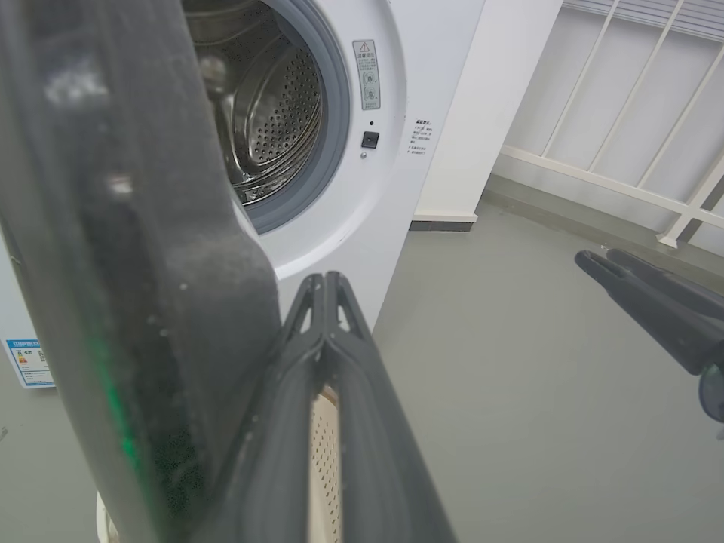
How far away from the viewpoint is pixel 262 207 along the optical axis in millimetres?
535

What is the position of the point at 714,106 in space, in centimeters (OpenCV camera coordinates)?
(130.0, -60.8, 137.9)

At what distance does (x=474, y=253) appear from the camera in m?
1.334

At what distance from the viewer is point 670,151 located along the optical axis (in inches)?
59.64

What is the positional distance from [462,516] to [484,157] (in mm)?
1069

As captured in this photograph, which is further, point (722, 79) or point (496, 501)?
point (722, 79)

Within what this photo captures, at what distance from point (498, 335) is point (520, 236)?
683 mm

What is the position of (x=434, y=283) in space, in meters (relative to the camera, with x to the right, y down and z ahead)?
(0.212, 0.037, 1.123)

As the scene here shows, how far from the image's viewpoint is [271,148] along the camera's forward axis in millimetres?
835

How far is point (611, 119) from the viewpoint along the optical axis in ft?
5.202

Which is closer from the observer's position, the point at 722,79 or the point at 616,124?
the point at 722,79

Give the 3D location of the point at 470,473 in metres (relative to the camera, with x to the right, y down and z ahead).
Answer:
(0.189, 0.356, 0.670)

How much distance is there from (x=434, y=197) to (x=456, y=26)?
90.2 cm

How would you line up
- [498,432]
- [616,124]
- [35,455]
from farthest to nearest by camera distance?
1. [616,124]
2. [498,432]
3. [35,455]

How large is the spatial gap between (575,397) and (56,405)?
3.397ft

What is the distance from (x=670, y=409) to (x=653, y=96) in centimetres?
122.9

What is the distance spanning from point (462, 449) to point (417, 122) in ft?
1.899

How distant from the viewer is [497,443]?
2.403 feet

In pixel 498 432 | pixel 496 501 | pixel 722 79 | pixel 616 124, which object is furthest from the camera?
pixel 616 124

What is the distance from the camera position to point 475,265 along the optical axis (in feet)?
4.144

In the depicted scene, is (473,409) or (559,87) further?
(559,87)

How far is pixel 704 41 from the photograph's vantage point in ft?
4.293

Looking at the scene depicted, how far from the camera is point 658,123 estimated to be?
1496mm
